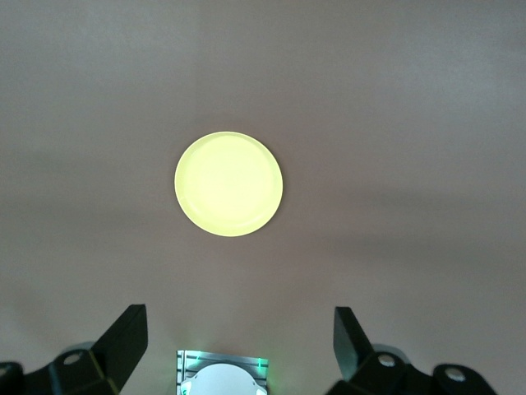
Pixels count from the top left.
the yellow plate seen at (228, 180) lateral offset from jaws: 4.9 centimetres to the left
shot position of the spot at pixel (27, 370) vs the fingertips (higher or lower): lower
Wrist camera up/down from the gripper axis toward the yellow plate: up
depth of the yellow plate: 55.7 centimetres
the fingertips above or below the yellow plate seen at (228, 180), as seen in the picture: below
